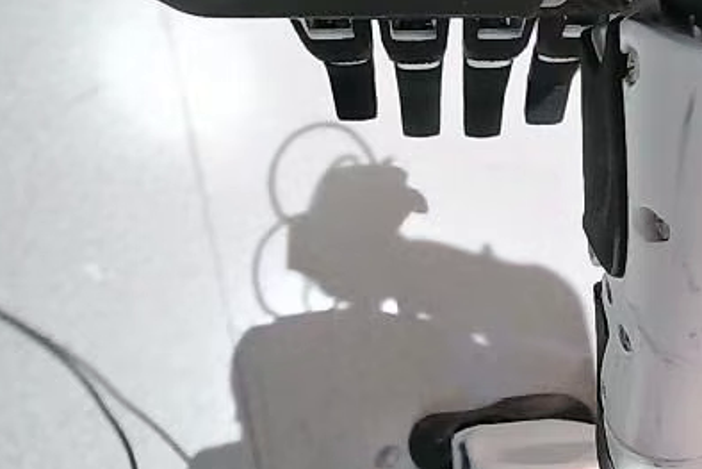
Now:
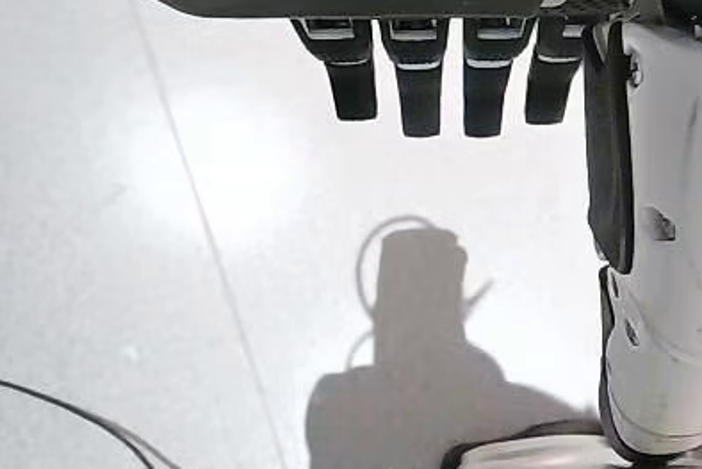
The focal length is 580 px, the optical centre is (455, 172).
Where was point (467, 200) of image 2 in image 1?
[478, 165]
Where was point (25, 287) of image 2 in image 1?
out of view
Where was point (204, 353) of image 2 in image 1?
[174, 284]
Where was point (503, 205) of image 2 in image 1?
[514, 177]
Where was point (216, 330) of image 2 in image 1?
[190, 261]
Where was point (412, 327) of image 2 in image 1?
[401, 289]
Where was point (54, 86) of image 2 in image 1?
out of view
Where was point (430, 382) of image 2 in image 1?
[411, 348]
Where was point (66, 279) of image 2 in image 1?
[27, 179]
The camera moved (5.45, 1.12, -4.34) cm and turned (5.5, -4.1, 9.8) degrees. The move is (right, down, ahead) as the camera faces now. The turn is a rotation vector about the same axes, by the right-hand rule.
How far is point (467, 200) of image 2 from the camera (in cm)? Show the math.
In image 1: (478, 165)
Lens distortion: small
Without the rotation = (478, 165) rotated by (-5.5, 4.1, -9.8) degrees = (523, 213)
Disparity in x = 523 - 467 = 56 px
Pixels from centre = 523 - 455 = 68 px
Depth = (focal length × move right - pixels from centre × move ahead) / disparity = (580 × 5.45 - 68 × (-4.34)) / 56 = (3161 - (-295.12)) / 56 = 3456.12 / 56 = 61.7 cm
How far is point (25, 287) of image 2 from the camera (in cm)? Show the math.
In image 1: out of view, so can't triangulate
Depth ≈ 57.2 cm
